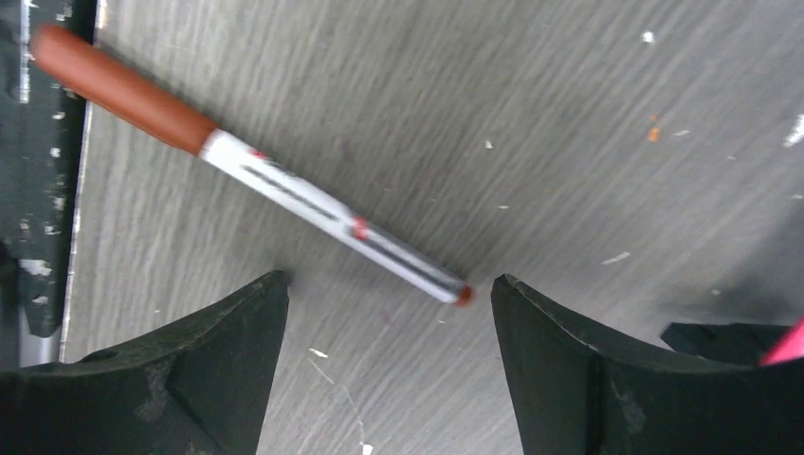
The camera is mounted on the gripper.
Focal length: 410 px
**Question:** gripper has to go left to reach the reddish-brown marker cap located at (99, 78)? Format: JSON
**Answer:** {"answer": true}

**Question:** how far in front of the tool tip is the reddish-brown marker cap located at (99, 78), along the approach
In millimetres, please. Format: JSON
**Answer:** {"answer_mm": 11}

